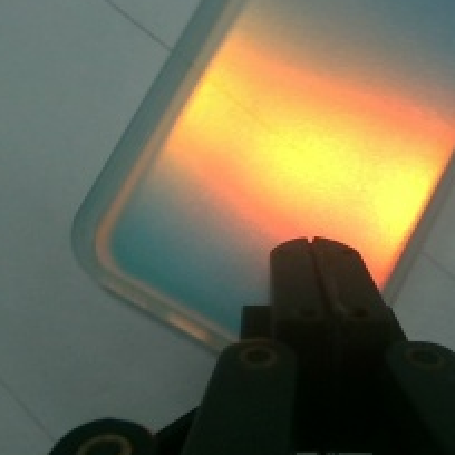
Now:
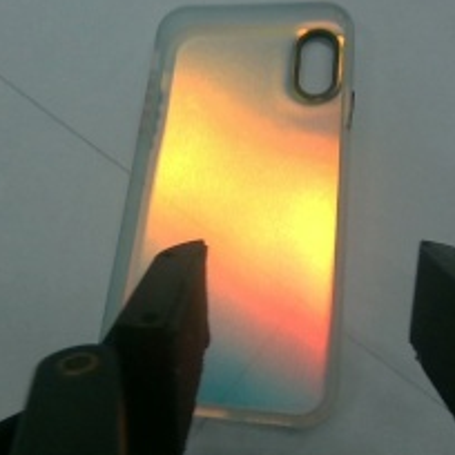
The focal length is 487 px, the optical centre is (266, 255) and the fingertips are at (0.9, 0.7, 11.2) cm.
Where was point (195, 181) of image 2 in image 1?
[269, 72]
